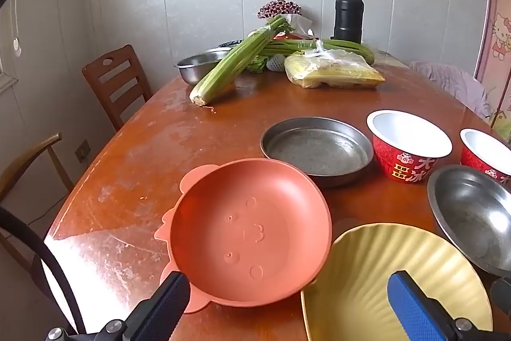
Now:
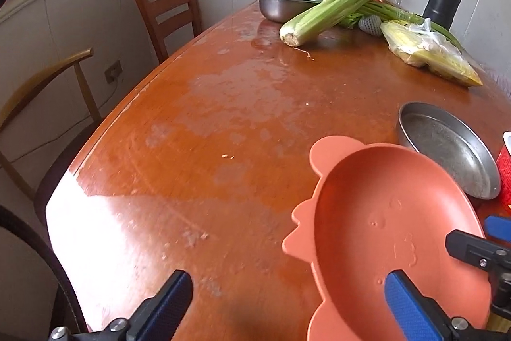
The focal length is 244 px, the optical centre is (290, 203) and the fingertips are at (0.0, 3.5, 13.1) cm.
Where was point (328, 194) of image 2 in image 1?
[190, 206]
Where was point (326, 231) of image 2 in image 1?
[187, 230]
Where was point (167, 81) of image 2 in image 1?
[111, 156]
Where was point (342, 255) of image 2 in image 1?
[200, 242]
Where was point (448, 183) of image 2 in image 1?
[292, 173]
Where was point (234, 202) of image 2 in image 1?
[144, 225]
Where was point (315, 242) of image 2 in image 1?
[170, 233]
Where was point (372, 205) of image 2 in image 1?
[230, 206]
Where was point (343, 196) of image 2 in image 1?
[204, 205]
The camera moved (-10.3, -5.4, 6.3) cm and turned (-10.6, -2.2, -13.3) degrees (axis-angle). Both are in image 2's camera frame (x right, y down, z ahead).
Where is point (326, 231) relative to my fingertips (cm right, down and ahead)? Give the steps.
In image 1: (187, 230)
Lens distortion: too large to triangulate
Estimated depth ≈ 14.1 cm
Right of the camera = (x − centre x) × depth / focal length = (326 − 290) × 14.1 / 244 = 2.1 cm
Down from the camera = (y − centre y) × depth / focal length = (231 − 203) × 14.1 / 244 = 1.6 cm
From the fingertips = (right, down, depth) − fingertips = (2.1, 1.6, 14.1) − (0.0, 3.5, 13.1) = (2.1, -1.9, 1.0) cm
Between the fingers? maybe
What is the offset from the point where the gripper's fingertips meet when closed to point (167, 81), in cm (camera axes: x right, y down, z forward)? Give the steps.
In image 1: (111, 156)
Lens distortion: too large to triangulate
Estimated depth ≈ 24.6 cm
Right of the camera ≈ -15.1 cm
Down from the camera ≈ -15.0 cm
From the fingertips = (right, down, depth) − fingertips = (-15.1, -15.0, 24.6) − (0.0, 3.5, 13.1) = (-15.1, -18.5, 11.5) cm
Between the fingers? no
